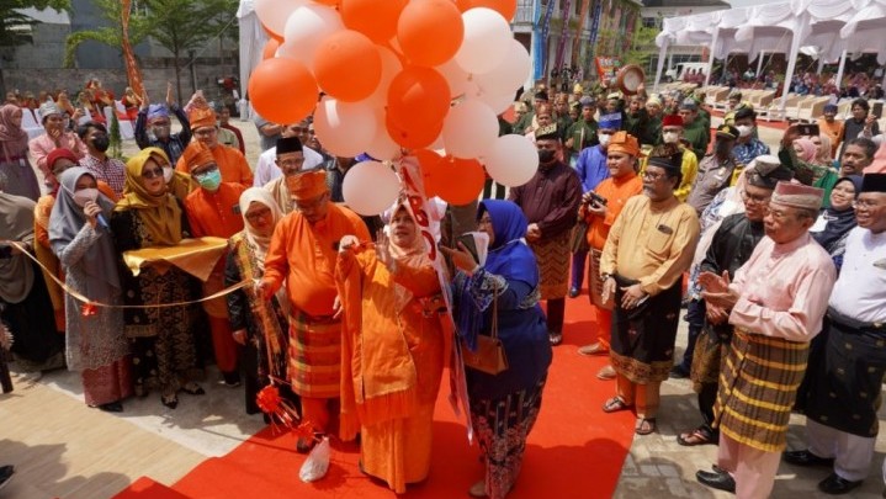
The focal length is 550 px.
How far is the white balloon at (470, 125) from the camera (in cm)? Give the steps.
Edges: (470, 98), (470, 159)
Physical size ~ 25.3 cm
Apparent size = 159 - 98 = 61 px
Distance from the camera = focal length * physical size / apparent size = 550 * 25.3 / 61 = 228.1 cm
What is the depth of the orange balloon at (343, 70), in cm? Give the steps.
Edges: (347, 29), (347, 102)
Physical size ~ 27.0 cm
Apparent size = 102 - 29 = 73 px
Distance from the camera = focal length * physical size / apparent size = 550 * 27.0 / 73 = 203.4 cm
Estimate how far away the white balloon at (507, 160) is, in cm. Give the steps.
Edges: (482, 160), (539, 160)
Physical size ~ 26.6 cm
Apparent size = 539 - 482 = 57 px
Distance from the camera = focal length * physical size / apparent size = 550 * 26.6 / 57 = 256.7 cm
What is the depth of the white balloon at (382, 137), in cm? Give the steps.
Edges: (384, 110), (371, 156)
Physical size ~ 21.6 cm
Apparent size = sqrt((384 - 371)**2 + (156 - 110)**2) = 48 px
Distance from the camera = focal length * physical size / apparent size = 550 * 21.6 / 48 = 247.5 cm
